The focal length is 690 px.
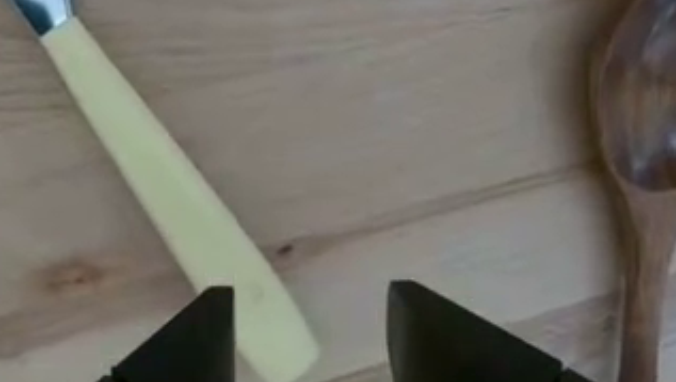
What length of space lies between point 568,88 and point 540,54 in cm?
1.4

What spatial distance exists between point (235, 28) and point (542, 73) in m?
0.087

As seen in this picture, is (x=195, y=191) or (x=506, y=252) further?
(x=506, y=252)

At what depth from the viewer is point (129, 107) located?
0.155 meters

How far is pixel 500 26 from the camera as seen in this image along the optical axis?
18.9 cm

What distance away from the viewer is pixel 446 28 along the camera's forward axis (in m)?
0.184

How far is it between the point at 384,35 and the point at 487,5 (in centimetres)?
2.9

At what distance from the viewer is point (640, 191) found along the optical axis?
0.675ft

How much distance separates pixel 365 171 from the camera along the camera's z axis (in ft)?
0.621

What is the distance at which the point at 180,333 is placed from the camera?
8.3 cm

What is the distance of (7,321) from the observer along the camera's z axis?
6.61 inches

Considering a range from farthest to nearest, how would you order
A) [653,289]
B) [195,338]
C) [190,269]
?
[653,289] → [190,269] → [195,338]

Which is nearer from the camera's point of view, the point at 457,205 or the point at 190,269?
the point at 190,269

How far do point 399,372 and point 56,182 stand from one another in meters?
0.102

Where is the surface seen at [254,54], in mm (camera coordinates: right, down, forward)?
(-21, -33, 168)

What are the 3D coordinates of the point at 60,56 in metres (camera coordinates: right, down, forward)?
(-0.062, -0.030, 0.148)

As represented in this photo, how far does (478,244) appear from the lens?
0.210m

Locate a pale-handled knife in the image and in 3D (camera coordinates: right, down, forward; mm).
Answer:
(88, 94), at (-57, -22, 151)
